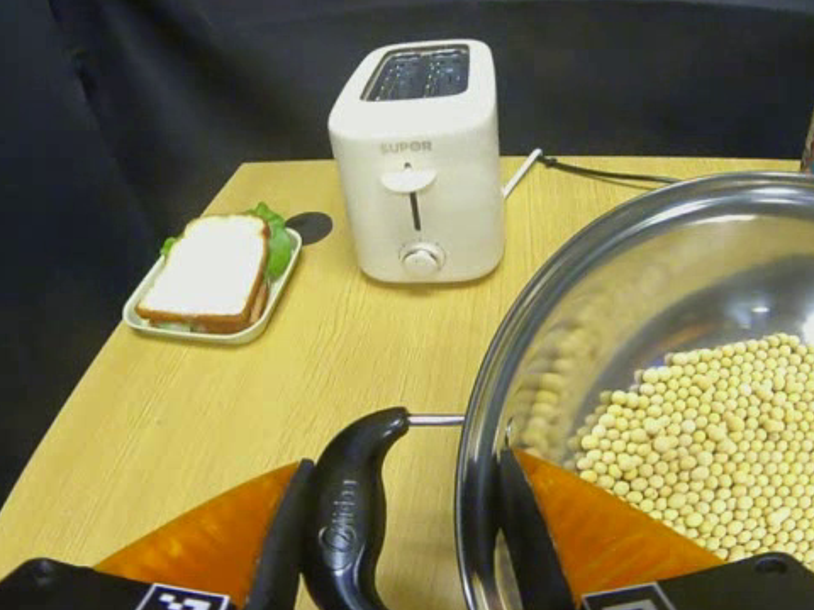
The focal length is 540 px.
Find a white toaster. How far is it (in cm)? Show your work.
Pixel: (414, 126)
Edges: (338, 168), (499, 157)
Size in pixels = √((499 − 338)² + (168 − 157)²) = 161 px
Physical size ≈ 11.0 cm
Depth = focal length × physical size / size in pixels = 540 × 11.0 / 161 = 36.9 cm
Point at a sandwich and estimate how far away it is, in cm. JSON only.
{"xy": [211, 282], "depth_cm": 40.2}
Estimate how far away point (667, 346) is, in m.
0.223
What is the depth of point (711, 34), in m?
0.556
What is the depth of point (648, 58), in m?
0.586
